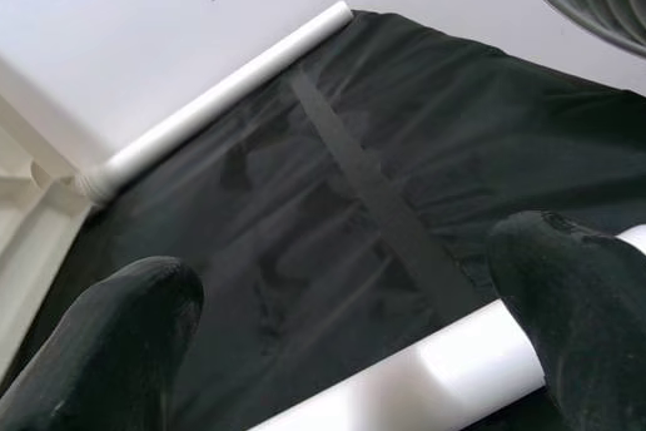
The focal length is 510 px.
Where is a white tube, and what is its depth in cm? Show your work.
Pixel: (98, 183)
Edges: (84, 194), (352, 14)
Apparent span = √((352 − 84)² + (194 − 14)²) = 323 px
True span ≈ 38.2 cm
Distance from the camera = focal length × true span / apparent span = 510 × 38.2 / 323 = 60.3 cm
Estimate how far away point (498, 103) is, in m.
0.289
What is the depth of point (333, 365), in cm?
20.3
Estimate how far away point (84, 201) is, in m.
0.600
